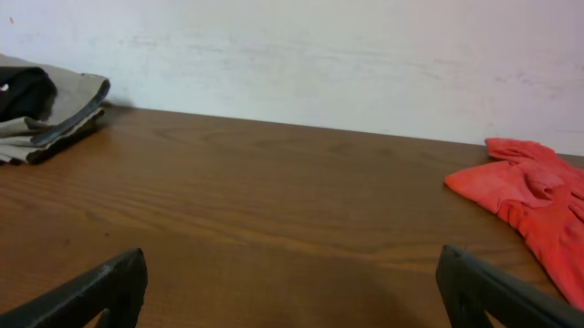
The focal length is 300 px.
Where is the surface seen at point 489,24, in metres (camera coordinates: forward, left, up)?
(0.455, -0.311, 0.216)

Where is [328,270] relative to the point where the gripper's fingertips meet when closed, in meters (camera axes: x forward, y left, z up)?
(0.207, -0.041, -0.075)

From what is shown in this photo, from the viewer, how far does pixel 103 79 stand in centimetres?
54.8

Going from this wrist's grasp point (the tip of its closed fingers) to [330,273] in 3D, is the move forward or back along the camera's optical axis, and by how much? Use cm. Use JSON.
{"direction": "forward", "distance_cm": 20.3}

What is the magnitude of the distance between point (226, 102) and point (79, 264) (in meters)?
0.399

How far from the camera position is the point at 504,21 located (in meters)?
0.450

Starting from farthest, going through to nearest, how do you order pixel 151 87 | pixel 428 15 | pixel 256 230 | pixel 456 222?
pixel 151 87, pixel 428 15, pixel 456 222, pixel 256 230

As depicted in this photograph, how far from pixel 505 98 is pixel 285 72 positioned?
386mm

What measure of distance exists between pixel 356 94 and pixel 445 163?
19.8 cm

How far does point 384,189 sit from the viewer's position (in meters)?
0.431

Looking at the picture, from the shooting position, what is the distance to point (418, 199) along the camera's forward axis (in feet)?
1.358

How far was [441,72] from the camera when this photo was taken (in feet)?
1.647

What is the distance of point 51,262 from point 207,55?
16.58 inches

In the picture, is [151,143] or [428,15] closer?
[428,15]

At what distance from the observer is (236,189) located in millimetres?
413

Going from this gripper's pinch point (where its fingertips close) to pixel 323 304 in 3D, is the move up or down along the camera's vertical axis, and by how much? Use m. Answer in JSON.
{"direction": "down", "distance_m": 0.095}

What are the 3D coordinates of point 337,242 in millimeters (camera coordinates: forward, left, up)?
(335, -54, -91)

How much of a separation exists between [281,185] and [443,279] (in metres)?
0.340

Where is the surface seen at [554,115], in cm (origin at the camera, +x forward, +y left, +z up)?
(50.1, -45.2, 8.1)

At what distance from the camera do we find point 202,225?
34.9 centimetres

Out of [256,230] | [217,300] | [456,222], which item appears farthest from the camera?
[456,222]

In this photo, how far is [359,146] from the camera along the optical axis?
0.544m

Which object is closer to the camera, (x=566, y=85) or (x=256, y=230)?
(x=256, y=230)

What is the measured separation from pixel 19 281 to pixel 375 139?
533 mm

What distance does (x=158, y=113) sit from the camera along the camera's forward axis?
63.6 centimetres

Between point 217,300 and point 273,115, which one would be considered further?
point 273,115

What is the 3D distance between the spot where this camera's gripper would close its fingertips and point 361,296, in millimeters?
215
